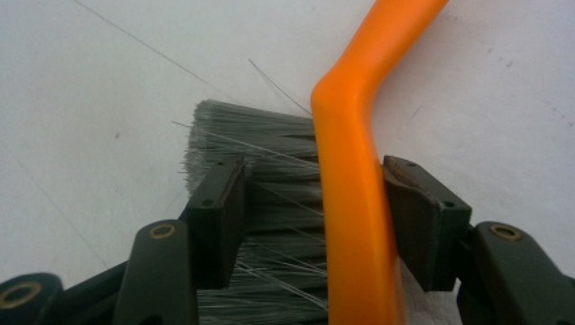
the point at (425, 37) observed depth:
13cm
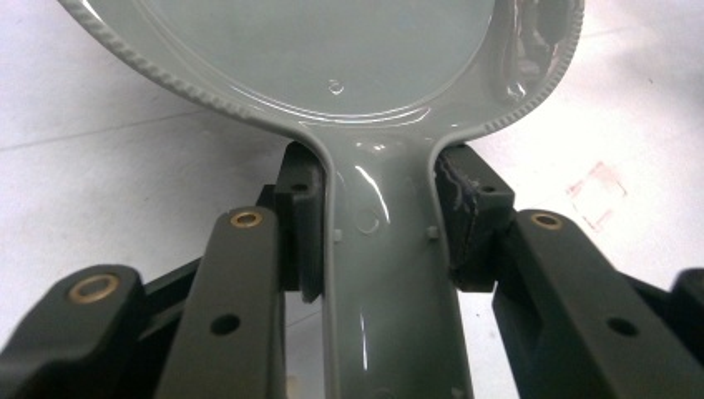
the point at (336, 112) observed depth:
11cm
